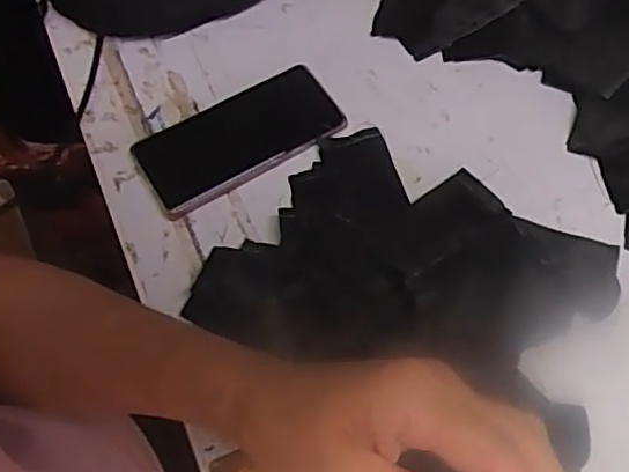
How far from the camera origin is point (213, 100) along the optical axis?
0.556 metres

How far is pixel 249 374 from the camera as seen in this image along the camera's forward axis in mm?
256

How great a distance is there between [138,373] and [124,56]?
38.9cm

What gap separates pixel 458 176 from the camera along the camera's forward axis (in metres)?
0.510

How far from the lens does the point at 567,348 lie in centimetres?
44.2

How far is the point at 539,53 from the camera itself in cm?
55.6

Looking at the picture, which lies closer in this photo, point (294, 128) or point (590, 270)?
point (590, 270)

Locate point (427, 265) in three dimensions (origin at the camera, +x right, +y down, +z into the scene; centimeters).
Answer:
(7.5, 2.0, 43.8)

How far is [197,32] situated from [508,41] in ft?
0.907

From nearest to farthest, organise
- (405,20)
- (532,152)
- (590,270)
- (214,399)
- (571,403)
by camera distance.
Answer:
(214,399)
(571,403)
(590,270)
(532,152)
(405,20)

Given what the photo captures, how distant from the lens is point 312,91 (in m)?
0.554

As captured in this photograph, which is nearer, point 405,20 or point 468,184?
point 468,184

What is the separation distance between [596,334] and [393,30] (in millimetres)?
315

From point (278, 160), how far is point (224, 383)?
0.295 meters

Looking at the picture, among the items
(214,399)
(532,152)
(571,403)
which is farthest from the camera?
(532,152)

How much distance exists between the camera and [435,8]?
593mm

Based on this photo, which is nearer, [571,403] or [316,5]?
[571,403]

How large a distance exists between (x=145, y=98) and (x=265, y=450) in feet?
1.337

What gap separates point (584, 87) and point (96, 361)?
0.430 m

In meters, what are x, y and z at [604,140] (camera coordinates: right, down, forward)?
(0.231, -0.076, 0.517)

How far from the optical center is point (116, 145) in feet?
1.819

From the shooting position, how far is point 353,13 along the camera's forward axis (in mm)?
601

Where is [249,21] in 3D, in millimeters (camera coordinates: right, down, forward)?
(-59, -195, 607)
